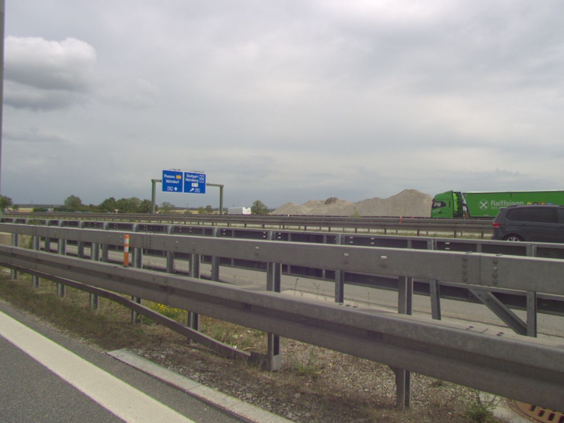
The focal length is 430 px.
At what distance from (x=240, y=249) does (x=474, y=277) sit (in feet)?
29.8

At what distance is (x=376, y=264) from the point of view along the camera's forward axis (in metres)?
11.5

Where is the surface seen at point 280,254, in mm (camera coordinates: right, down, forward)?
(-38, 1407, 14393)

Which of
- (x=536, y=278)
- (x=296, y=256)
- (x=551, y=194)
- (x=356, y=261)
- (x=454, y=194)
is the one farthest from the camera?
(x=454, y=194)

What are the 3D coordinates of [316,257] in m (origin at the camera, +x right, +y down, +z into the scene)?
(1.08, 1.39, 13.17)

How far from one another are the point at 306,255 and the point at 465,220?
5916 millimetres

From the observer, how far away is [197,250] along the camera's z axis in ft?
52.6

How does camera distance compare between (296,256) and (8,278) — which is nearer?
(8,278)

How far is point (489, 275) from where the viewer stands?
9.25m

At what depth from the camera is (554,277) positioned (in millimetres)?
8861

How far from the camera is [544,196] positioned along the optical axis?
37.4m

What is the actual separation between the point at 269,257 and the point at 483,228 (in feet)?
24.3

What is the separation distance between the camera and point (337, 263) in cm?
1162

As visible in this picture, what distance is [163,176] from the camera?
80.5 meters

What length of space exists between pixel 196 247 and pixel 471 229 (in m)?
10.4

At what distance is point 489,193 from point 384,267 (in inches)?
1376

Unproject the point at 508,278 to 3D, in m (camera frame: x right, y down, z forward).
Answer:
(4.81, 1.39, 8.79)

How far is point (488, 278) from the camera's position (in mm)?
8871

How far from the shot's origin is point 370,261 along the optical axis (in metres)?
11.8

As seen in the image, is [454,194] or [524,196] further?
[454,194]

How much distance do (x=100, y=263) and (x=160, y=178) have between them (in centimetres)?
7072

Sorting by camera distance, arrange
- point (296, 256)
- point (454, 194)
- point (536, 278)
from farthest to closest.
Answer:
1. point (454, 194)
2. point (296, 256)
3. point (536, 278)

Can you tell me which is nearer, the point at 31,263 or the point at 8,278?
the point at 31,263
